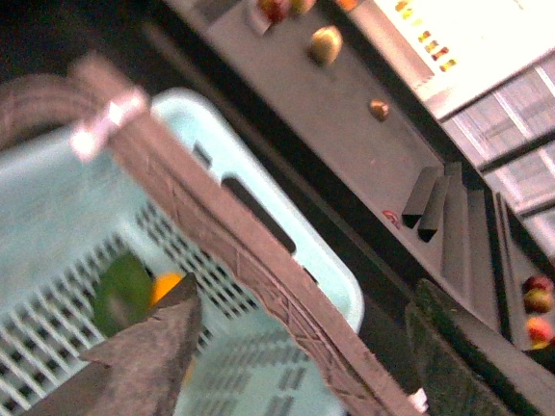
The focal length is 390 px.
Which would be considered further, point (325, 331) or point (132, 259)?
point (132, 259)

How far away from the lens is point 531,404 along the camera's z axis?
6.1 cm

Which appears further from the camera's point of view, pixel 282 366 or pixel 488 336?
pixel 282 366

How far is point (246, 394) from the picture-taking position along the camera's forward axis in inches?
13.76

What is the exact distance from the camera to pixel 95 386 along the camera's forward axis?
6.3cm

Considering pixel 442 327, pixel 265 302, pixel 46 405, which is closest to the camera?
pixel 46 405

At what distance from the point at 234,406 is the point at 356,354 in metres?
0.20

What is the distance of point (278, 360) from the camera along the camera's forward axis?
356mm

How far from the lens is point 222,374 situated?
395mm

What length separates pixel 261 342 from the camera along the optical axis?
39.7 cm

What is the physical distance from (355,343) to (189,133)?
219 millimetres

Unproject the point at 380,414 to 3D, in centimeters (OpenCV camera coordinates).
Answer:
(5.3, 10.7, 19.7)

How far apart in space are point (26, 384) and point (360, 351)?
306mm

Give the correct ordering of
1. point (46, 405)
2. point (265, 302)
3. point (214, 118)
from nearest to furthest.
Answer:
1. point (46, 405)
2. point (265, 302)
3. point (214, 118)

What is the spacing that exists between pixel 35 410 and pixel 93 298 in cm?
36.3

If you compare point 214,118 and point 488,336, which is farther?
point 214,118

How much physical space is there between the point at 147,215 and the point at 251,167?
14.1 cm

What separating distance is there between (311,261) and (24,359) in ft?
0.90

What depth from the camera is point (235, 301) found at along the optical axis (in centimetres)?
42.8

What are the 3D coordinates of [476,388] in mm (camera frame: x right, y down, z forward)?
(37, 33, 70)

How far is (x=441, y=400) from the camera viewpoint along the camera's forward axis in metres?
0.08

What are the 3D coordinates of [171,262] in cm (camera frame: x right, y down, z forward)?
(-11.9, 6.1, 42.7)

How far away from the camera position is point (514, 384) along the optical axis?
0.06 meters
